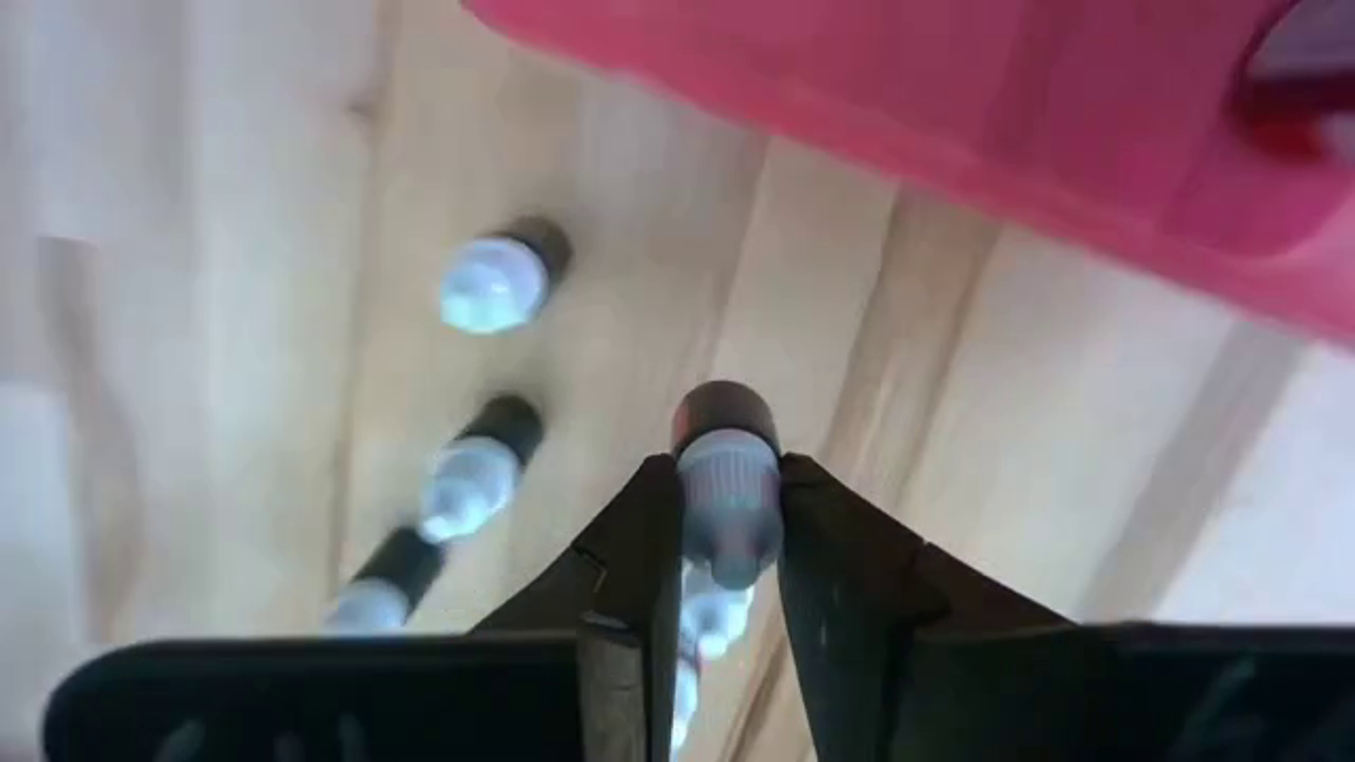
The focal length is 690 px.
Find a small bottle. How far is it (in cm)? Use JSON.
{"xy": [504, 271], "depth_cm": 12.9}
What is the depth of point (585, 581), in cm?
6.7
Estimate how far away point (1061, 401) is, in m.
0.17
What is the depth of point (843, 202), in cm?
15.5
